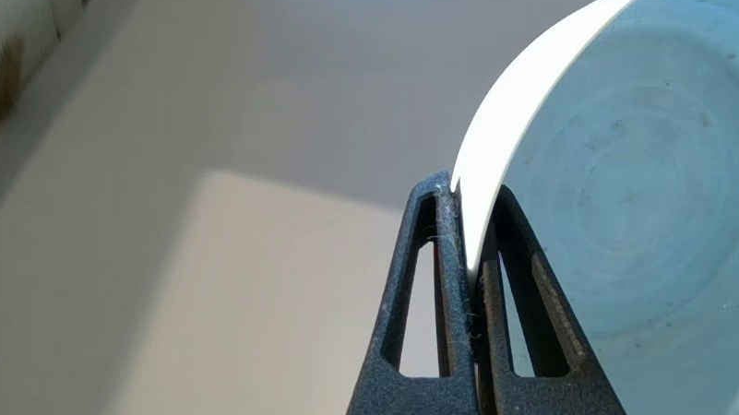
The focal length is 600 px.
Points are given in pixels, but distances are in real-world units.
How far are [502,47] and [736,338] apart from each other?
0.541 feet

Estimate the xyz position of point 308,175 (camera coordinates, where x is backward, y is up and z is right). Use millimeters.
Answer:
(-213, 11, -21)

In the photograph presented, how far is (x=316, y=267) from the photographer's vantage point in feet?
0.64

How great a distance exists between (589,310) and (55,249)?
0.504 feet

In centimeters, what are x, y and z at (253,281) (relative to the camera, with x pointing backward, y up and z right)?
(-18.6, -2.3, -3.6)

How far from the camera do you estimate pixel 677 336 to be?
0.17 m

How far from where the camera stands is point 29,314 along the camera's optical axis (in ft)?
0.54

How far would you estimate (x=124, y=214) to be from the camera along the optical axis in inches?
7.34

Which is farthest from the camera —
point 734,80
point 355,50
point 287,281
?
point 355,50

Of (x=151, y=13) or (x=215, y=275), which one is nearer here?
(x=215, y=275)

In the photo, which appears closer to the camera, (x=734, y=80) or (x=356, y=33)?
(x=734, y=80)

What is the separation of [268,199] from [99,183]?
0.05m

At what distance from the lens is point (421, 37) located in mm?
265

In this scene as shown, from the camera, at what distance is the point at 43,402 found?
0.15 meters

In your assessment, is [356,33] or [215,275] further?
[356,33]

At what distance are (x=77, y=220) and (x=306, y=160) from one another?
0.246ft

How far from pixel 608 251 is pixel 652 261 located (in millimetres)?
15

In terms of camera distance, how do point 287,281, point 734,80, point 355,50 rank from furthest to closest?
point 355,50, point 287,281, point 734,80

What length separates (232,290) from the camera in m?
0.18

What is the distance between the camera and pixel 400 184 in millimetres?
221

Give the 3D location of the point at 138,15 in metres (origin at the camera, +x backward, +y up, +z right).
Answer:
(-0.227, 0.071, -0.085)

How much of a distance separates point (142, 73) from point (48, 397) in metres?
0.11

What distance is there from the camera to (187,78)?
0.22 meters
